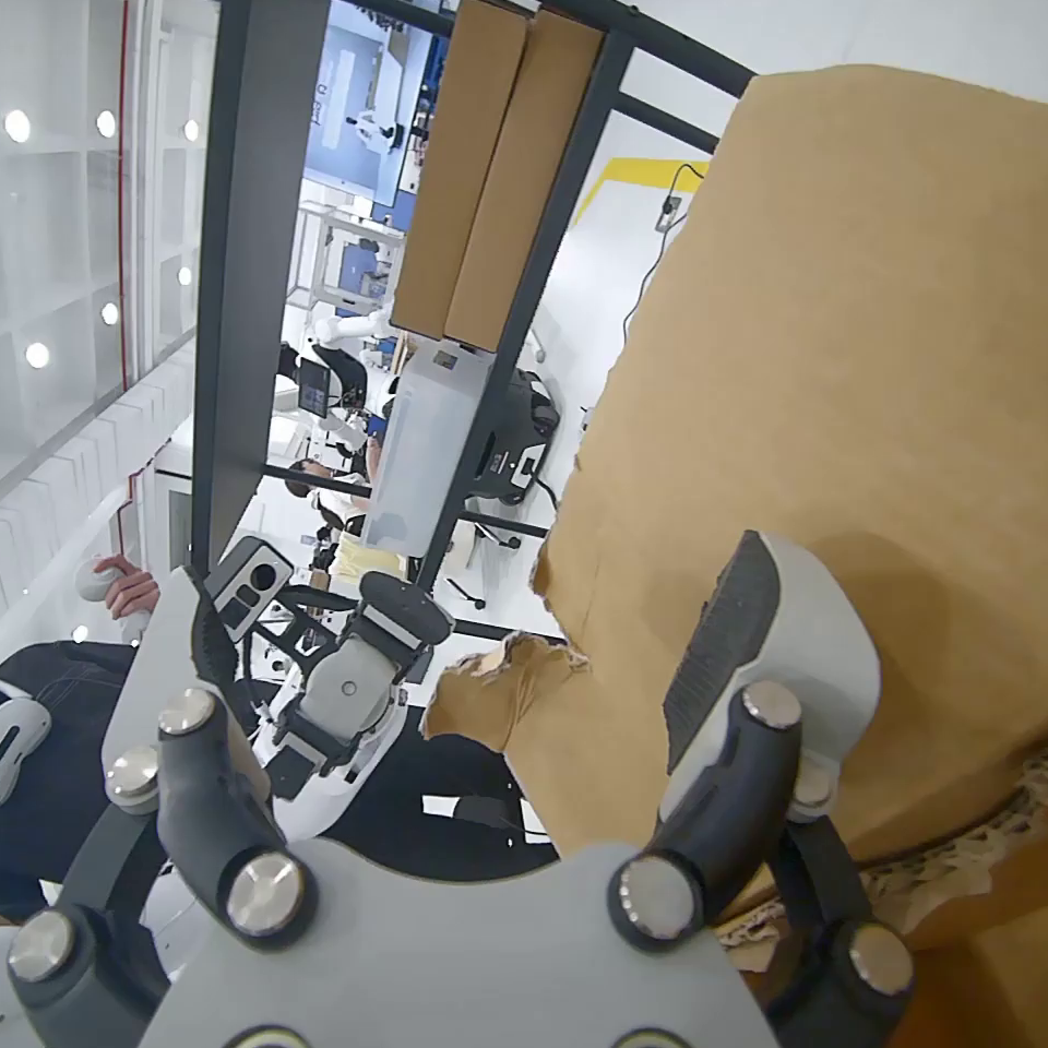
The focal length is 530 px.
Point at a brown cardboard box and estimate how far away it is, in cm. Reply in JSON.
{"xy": [486, 43], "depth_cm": 42.6}
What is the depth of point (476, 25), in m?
0.42
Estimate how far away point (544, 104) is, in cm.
45.0
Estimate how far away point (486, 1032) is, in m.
0.05
